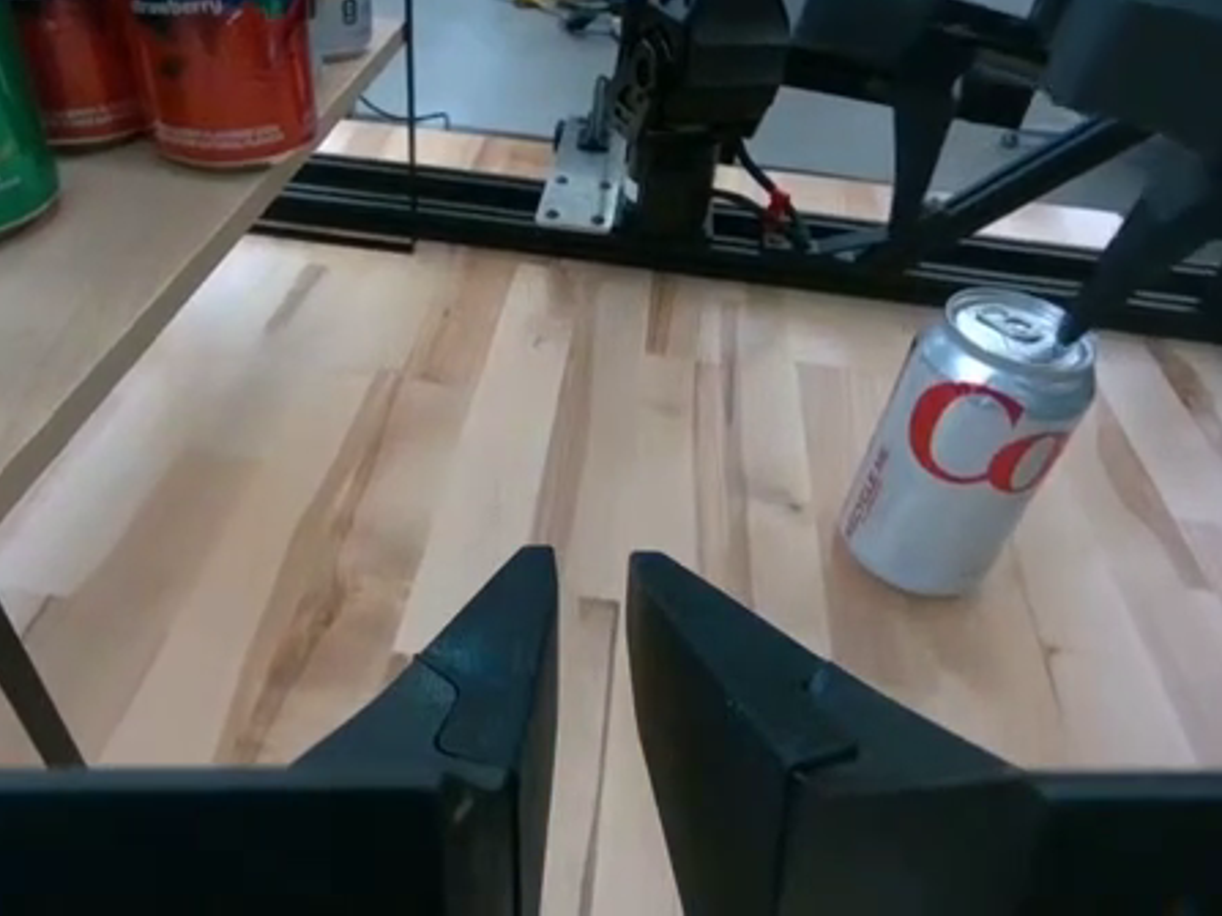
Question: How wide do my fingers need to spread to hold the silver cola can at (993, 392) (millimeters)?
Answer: I'd put it at 63 mm.

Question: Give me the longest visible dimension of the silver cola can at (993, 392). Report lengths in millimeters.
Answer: I make the silver cola can at (993, 392) about 131 mm.

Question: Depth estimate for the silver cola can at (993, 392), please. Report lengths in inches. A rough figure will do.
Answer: It's roughly 12 in from the lens.

